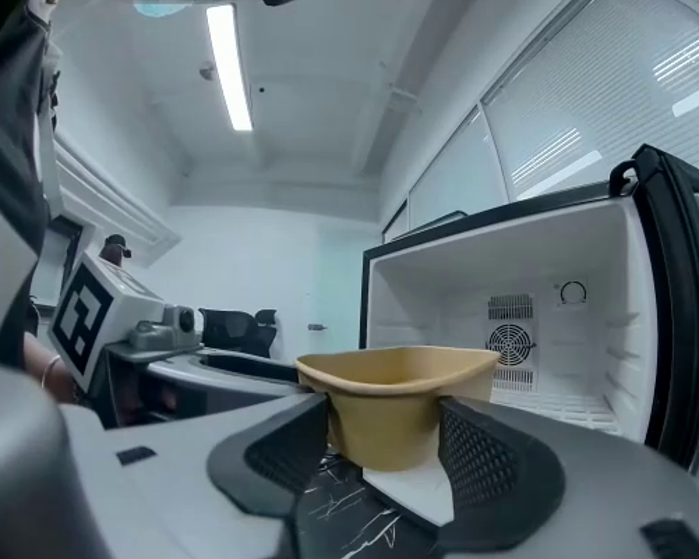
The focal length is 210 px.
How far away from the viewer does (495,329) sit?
1.140 feet

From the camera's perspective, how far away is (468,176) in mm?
1078

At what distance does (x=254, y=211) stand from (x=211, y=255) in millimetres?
776

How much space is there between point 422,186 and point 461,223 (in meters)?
1.70

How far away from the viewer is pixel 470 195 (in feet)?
3.45

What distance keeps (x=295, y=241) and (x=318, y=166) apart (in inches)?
48.13

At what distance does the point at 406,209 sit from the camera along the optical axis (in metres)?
2.03

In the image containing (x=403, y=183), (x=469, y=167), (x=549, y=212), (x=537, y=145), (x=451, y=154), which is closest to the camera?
(x=549, y=212)

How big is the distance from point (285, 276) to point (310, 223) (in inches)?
29.87

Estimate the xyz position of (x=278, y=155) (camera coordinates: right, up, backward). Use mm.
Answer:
(-1045, 1764, -2802)

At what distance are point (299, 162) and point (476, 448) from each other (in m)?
3.44

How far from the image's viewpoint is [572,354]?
224 millimetres

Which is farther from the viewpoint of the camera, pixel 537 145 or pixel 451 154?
pixel 451 154

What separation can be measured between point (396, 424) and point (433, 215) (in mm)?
1625

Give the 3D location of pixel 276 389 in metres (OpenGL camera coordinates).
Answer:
(-0.041, -0.058, -0.104)

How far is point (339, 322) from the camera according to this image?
2.51 m

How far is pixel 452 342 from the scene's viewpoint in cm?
42.7

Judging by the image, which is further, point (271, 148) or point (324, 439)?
point (271, 148)

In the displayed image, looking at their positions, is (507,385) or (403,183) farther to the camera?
(403,183)

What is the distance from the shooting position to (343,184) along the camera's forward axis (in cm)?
293.3

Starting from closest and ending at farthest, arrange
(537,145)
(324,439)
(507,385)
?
1. (324,439)
2. (507,385)
3. (537,145)

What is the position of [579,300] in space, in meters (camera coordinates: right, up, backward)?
(0.391, -0.027, -0.233)

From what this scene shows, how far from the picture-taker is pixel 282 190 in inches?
109.13
